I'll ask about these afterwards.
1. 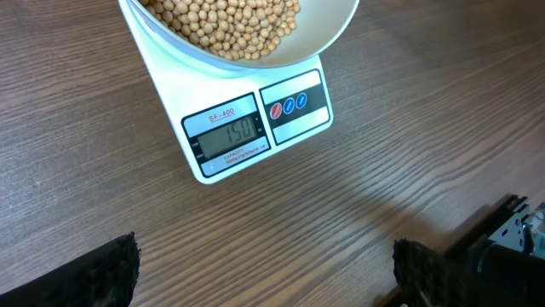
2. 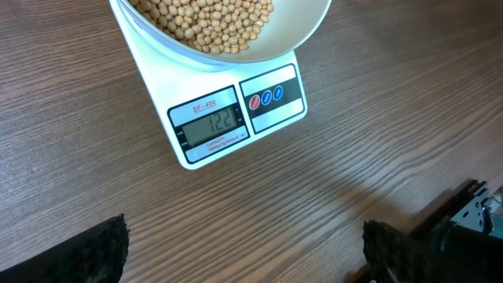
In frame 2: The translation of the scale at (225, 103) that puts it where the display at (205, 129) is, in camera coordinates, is 1.9 centimetres left, 2.5 centimetres down and 0.4 centimetres back.
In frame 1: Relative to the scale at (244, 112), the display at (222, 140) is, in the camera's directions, 1.9 centimetres left, 2.5 centimetres down and 0.4 centimetres back.
